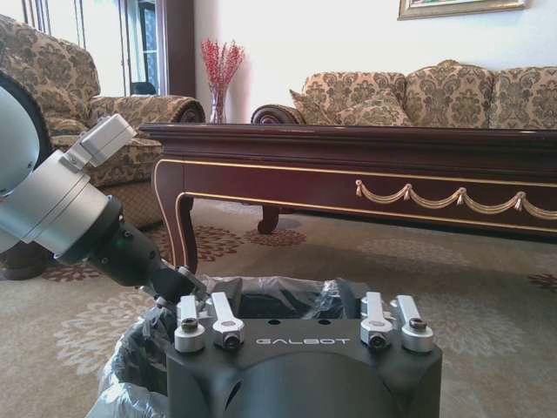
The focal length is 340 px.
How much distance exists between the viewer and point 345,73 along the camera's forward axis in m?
2.48

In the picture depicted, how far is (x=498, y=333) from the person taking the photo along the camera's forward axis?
87.6cm

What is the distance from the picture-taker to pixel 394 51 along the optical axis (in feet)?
8.47

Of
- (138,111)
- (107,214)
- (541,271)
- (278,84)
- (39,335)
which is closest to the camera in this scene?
(107,214)

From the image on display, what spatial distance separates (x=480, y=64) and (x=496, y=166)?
218.7 cm

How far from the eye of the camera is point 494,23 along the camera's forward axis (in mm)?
2319

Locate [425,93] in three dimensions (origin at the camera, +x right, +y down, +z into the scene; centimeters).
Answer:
(102.0, -79.3, 228.8)

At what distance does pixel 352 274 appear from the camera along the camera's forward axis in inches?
48.62

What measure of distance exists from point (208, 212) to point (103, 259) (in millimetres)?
1876

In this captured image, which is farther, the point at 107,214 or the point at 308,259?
the point at 308,259

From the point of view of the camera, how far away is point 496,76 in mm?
2170

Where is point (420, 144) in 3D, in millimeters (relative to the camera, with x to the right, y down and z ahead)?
(315, -144, 730)

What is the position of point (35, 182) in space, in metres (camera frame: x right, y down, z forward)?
(-0.183, -0.022, 0.259)

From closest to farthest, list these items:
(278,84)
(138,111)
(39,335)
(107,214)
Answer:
(107,214)
(39,335)
(138,111)
(278,84)

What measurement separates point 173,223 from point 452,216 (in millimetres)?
766

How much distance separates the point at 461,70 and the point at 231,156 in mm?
2036

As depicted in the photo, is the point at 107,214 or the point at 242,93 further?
the point at 242,93

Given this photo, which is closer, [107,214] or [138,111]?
[107,214]

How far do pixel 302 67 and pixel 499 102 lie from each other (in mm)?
1489

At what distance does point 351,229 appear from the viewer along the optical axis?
72.35 inches

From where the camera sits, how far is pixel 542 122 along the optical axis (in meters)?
2.00

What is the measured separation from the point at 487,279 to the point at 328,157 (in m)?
0.84

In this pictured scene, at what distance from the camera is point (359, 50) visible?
2673 mm
